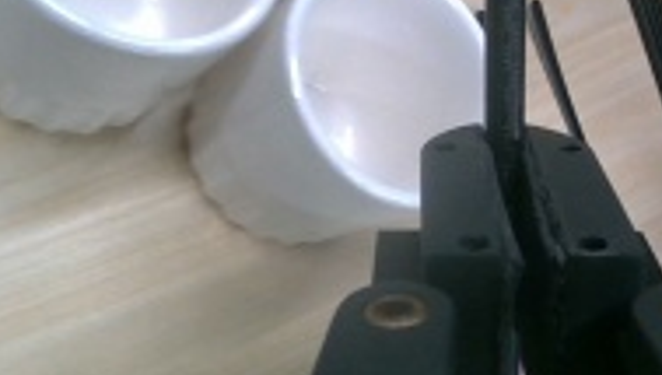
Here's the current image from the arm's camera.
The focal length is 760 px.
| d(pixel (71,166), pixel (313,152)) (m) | 0.074 |
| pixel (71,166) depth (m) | 0.206 |
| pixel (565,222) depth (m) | 0.080 |
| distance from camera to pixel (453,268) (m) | 0.078 |
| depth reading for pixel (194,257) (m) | 0.218 |
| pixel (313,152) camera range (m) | 0.166 |
